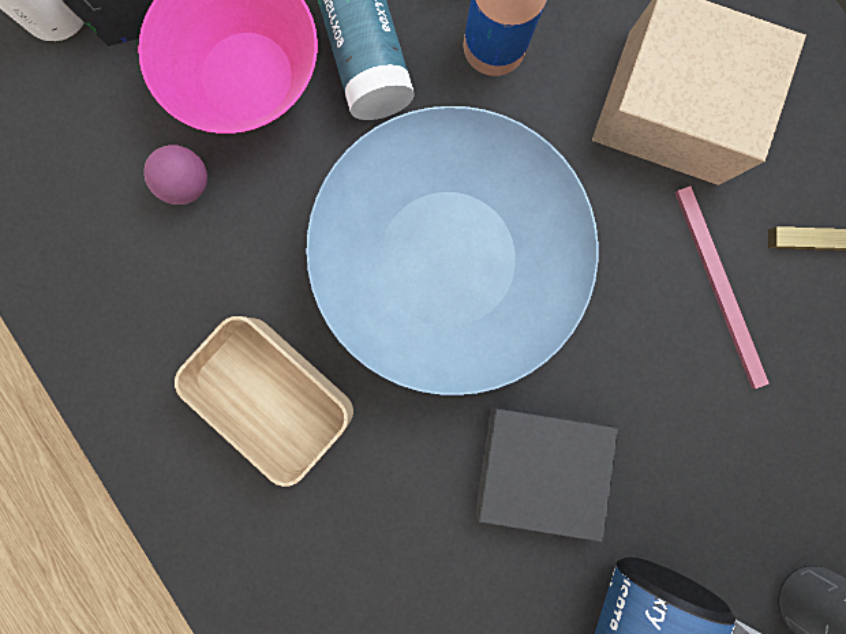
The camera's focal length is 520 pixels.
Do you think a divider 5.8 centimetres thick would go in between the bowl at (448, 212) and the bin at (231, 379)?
Nope
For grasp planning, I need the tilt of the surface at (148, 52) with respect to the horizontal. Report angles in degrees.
58
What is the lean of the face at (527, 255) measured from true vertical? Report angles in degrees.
53
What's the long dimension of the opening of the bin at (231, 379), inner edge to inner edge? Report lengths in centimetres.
11.0
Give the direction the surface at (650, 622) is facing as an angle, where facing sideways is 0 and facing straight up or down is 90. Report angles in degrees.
48
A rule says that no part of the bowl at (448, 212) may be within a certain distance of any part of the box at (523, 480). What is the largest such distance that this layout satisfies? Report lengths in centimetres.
2.9
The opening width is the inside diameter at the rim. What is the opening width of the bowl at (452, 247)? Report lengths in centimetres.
19.5
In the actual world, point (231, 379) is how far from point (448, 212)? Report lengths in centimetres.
20.9
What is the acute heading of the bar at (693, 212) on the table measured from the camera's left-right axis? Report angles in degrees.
70
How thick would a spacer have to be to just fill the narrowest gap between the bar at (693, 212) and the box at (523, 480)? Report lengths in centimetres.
11.4
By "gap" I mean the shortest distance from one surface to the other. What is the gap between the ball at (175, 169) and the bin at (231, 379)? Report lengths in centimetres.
9.5
